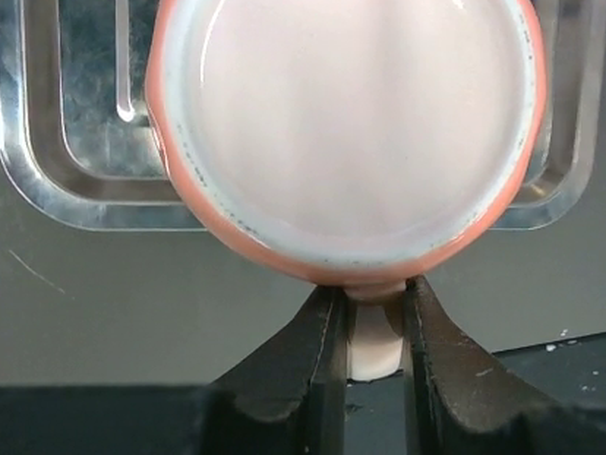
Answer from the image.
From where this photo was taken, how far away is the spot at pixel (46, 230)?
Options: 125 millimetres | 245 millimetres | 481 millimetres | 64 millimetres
245 millimetres
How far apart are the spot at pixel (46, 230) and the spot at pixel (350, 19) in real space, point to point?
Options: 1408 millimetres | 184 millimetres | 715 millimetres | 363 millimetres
184 millimetres
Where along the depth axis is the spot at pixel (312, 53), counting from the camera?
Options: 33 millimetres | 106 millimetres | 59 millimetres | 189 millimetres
106 millimetres
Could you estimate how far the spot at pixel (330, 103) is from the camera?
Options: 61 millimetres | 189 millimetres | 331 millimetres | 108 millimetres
108 millimetres
